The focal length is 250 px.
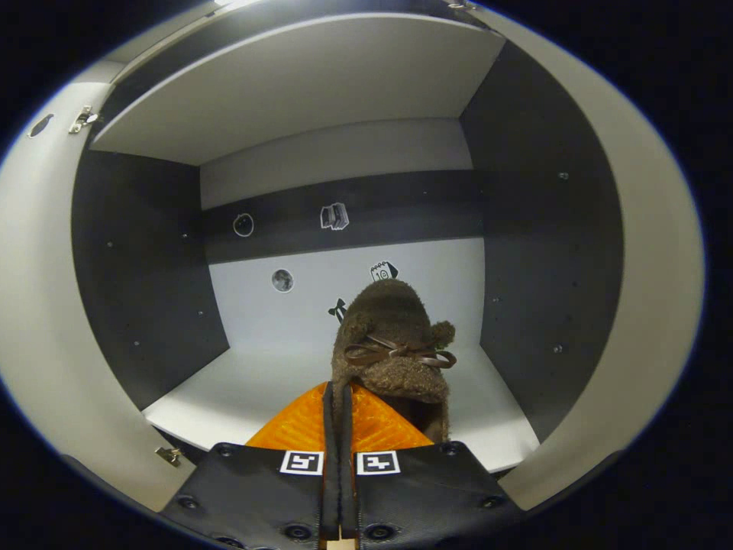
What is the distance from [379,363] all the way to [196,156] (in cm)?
48.2

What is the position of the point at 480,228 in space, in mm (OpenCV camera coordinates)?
(185, -84, 356)

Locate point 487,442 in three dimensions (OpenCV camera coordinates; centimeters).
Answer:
(13.8, 19.9, 17.6)

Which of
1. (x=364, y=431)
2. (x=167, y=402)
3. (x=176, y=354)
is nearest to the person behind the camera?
(x=364, y=431)

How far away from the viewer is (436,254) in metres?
0.374

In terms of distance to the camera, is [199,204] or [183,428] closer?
[183,428]

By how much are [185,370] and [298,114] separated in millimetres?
513

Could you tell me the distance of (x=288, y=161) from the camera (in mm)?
359

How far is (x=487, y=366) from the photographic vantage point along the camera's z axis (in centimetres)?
32.6

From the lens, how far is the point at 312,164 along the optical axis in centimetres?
35.7

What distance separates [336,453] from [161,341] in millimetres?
374

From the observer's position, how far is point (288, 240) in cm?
38.9

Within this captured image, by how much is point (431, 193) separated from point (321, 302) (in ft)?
0.885

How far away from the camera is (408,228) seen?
1.209 feet

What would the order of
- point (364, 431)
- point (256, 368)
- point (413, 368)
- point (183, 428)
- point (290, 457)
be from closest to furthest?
point (290, 457)
point (364, 431)
point (413, 368)
point (183, 428)
point (256, 368)

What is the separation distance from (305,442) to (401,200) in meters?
0.361

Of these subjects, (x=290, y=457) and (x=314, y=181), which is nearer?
(x=290, y=457)

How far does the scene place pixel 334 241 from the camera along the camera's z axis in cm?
38.3

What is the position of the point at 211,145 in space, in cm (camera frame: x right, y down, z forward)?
(-25.7, -25.9, 29.9)

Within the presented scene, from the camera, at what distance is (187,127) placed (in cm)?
21.2

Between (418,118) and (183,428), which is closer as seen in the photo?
(183,428)

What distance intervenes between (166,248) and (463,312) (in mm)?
520

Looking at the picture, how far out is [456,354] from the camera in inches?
15.01
